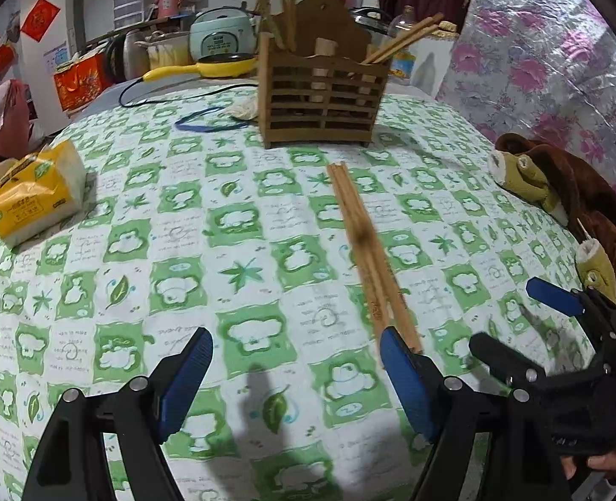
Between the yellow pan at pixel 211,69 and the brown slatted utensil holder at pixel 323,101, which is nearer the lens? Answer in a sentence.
Of the two, the brown slatted utensil holder at pixel 323,101 and the yellow pan at pixel 211,69, the one nearest the camera is the brown slatted utensil holder.

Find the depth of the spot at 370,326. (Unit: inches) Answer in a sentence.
Relative to the camera, the spot at 370,326 sits at a depth of 6.6 in.

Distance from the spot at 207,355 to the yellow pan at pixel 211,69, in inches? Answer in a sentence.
From the yellow pan at pixel 211,69 to the spot at 207,355 it is 24.6 in.

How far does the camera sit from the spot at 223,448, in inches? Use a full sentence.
The distance from the camera to the spot at 223,448 comes out to 4.2 in.

